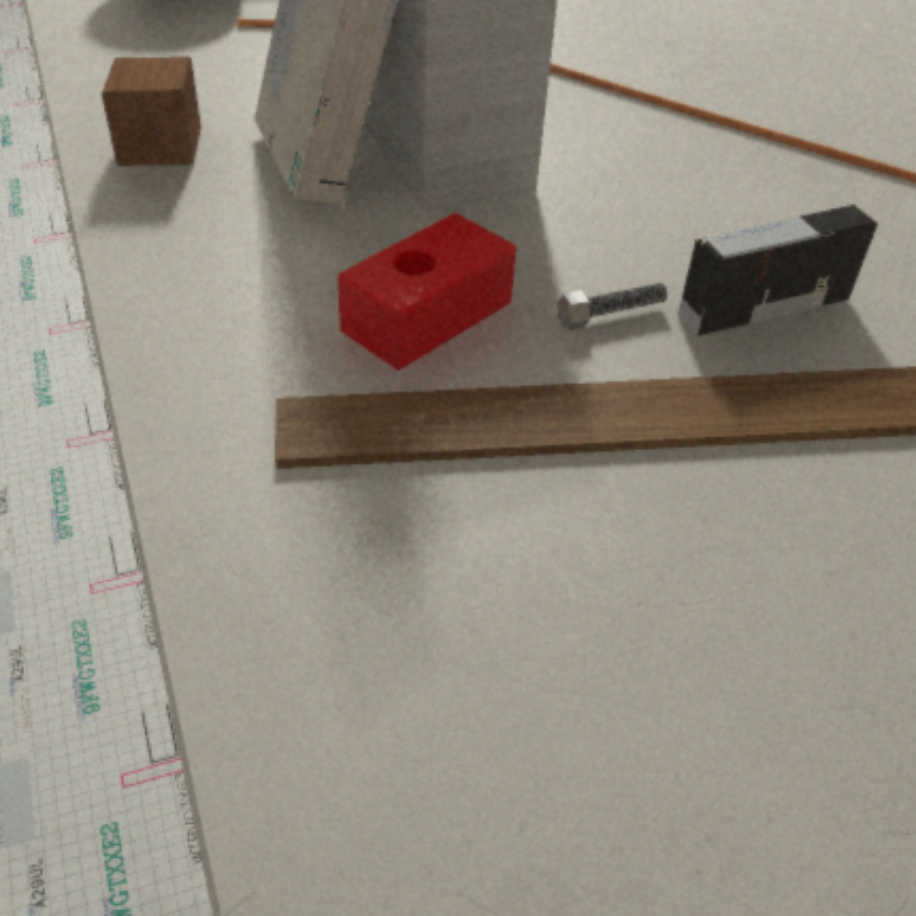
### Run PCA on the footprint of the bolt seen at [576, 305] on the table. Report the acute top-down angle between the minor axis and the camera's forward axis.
Approx. 21°

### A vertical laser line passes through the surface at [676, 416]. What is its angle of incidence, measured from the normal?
Approx. 0°

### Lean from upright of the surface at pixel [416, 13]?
Approx. 0°

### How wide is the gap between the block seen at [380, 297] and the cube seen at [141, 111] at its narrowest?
Approx. 144 millimetres

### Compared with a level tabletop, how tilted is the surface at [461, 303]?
Approx. 90°

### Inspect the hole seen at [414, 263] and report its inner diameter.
Approx. 16 millimetres

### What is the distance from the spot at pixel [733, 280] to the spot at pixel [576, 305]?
Approx. 58 millimetres

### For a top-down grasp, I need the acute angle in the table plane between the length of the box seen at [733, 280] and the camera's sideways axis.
Approx. 22°

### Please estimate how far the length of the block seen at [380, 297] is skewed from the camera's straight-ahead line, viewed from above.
Approx. 42°

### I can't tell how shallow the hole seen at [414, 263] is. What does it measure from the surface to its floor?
Approx. 8 millimetres

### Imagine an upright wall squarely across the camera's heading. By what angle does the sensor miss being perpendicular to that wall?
Approx. 46°

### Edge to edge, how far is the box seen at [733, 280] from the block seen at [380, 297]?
Approx. 65 millimetres

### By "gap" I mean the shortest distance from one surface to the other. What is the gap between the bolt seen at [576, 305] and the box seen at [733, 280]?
Approx. 6 millimetres

